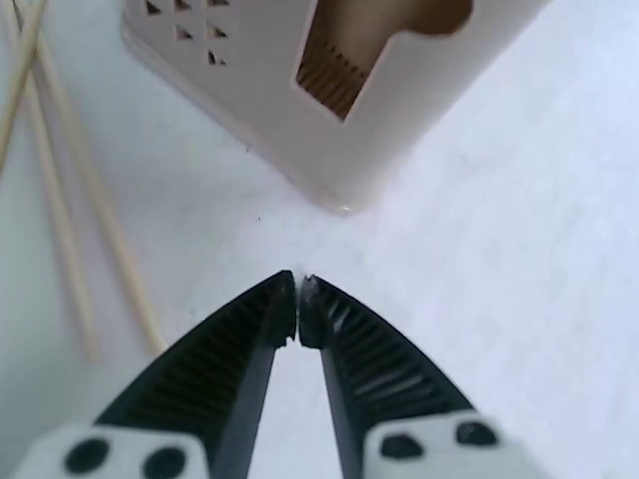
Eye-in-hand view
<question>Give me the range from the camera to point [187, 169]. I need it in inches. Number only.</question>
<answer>8.1</answer>
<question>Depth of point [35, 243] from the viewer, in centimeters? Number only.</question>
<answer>18.3</answer>
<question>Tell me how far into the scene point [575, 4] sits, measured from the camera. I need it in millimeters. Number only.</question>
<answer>316</answer>
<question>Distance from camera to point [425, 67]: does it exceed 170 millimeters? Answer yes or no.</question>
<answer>no</answer>
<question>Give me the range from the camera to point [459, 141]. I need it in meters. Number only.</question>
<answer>0.249</answer>
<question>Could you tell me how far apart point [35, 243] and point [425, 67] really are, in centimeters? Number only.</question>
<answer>15.6</answer>
